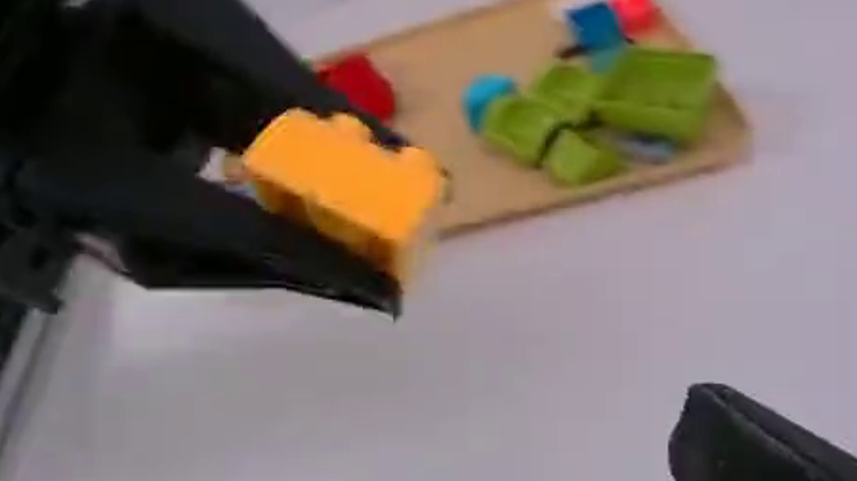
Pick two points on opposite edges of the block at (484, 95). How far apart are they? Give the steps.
Real size ≈ 4.1 cm
Opposite edges: (465, 117), (503, 76)
Apparent size = √((503 − 465)² + (117 − 76)²) = 56 px
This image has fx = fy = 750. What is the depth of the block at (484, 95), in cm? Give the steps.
Distance = focal length × real size ÷ apparent size = 750 × 4.1 ÷ 56 = 54.9 cm
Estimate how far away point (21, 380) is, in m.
0.519
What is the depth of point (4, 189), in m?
0.152
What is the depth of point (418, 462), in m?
0.390
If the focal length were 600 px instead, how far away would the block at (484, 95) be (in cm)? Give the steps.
Distance = focal length × real size ÷ apparent size = 600 × 4.1 ÷ 56 = 43.9 cm
